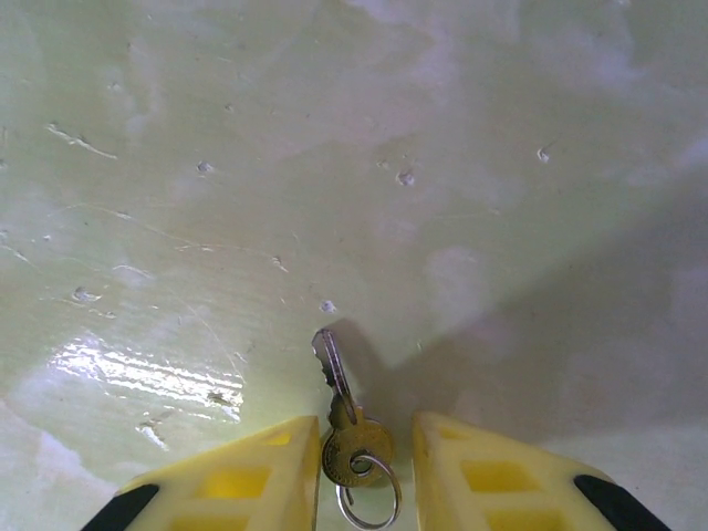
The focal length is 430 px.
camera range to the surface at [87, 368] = 9.5 centimetres
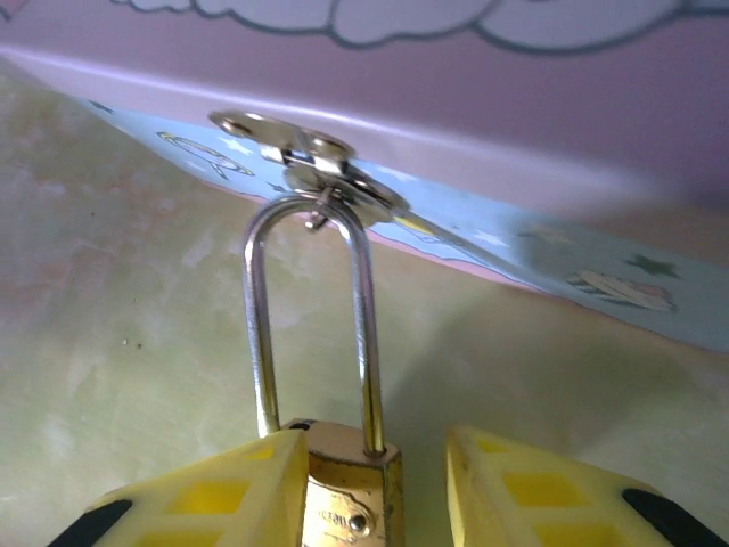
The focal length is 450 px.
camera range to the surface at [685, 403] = 9.2 centimetres
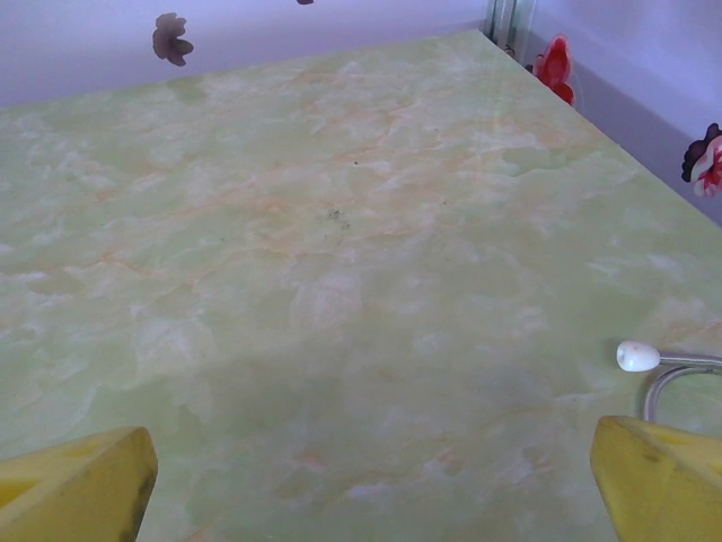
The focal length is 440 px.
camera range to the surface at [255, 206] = 25.5 centimetres
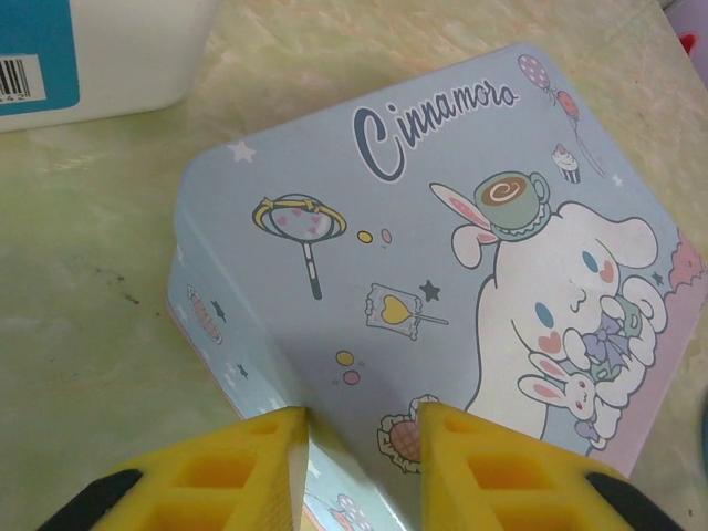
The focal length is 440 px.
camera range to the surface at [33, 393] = 12.6 centimetres
